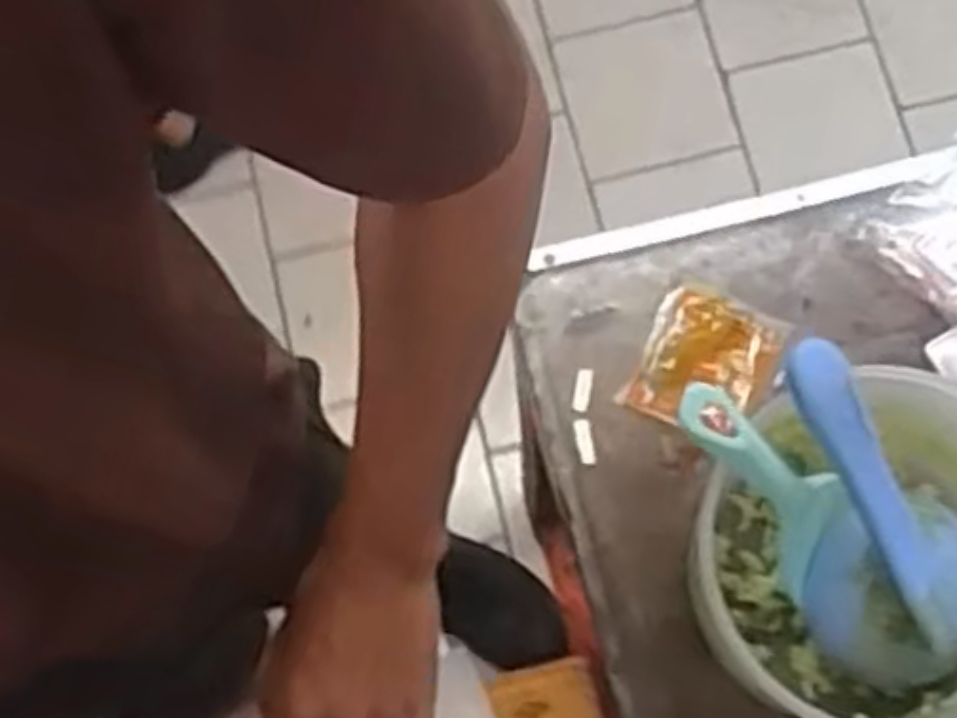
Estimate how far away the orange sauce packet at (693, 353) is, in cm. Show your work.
Edges: (731, 297), (672, 426)
Actual span ≈ 8.0 cm
Apparent span = sqrt((731 - 672)^2 + (426 - 297)^2) = 142 px
Focal length ≈ 1280 px
Distance = focal length * actual span / apparent span = 1280 * 8.0 / 142 = 72.1 cm
